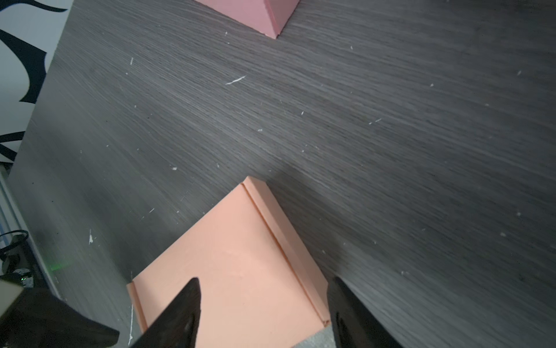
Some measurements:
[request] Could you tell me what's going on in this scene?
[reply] A gripper with dark fingers is positioned over a peach-pink, box-like object on a dark grey surface with a streaky grain. Part of another pink object shows at the top edge, and a white area with black curved shapes is visible at the upper left.
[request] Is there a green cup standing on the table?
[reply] No, there is no green cup on the table.
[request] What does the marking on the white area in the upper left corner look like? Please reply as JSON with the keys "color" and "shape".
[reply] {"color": "black", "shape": "curved, swooping shapes"}
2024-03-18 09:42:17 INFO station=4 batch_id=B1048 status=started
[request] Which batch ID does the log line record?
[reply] Batch ID B1048
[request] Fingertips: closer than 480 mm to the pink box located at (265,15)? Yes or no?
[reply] yes
